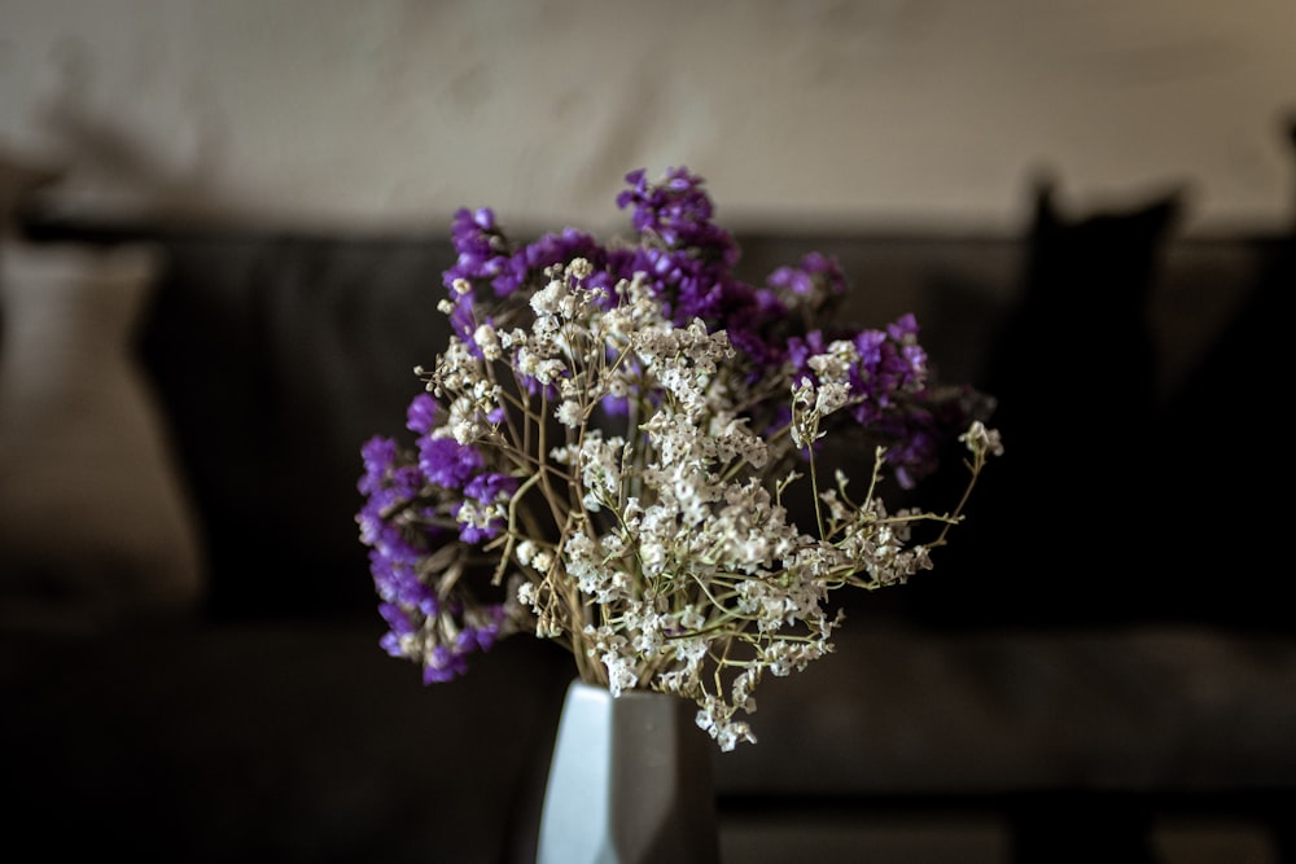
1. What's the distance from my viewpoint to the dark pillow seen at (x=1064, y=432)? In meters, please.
1.510 m
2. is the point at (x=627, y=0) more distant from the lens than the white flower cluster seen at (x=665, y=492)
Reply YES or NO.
YES
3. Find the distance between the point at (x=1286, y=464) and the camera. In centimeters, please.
154.9 cm
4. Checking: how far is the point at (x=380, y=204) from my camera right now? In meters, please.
1.840 m
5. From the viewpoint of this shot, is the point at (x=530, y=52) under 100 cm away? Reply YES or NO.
NO
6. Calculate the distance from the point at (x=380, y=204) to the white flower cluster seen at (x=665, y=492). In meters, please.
1.180 m
